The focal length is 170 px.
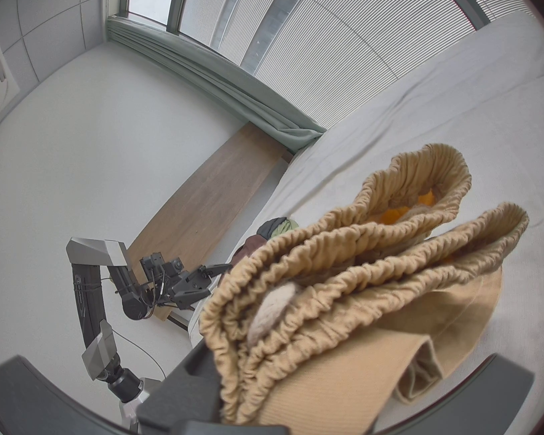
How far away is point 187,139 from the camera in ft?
3.485

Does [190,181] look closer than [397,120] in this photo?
No

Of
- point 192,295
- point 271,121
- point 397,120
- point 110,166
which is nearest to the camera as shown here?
point 192,295

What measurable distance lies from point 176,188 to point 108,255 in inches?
30.19

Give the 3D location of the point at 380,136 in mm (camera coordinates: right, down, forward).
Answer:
(344, -252, 472)

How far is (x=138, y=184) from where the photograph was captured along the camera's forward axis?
0.850 meters

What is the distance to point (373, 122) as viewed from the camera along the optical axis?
1.900 ft

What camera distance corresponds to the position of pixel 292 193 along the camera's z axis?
0.805 meters

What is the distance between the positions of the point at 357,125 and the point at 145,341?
1.553m

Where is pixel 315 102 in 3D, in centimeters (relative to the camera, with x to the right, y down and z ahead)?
(31.0, -78.5, 104.7)

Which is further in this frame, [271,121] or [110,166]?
[271,121]

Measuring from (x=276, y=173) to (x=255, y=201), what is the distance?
0.306m

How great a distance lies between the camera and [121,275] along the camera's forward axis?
0.288 meters

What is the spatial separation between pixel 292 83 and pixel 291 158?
0.579m

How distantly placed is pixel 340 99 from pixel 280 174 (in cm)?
68.1

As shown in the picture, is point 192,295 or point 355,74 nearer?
point 192,295

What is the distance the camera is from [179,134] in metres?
1.041

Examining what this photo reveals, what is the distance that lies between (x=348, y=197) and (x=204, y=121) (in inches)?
48.02

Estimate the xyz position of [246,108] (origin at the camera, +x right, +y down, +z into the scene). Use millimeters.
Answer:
(-175, -820, 1160)

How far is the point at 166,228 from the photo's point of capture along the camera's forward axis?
0.853 m

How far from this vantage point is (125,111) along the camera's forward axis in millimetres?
882

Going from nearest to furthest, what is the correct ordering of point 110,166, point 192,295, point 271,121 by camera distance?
point 192,295
point 110,166
point 271,121

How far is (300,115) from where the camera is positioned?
111.0 cm
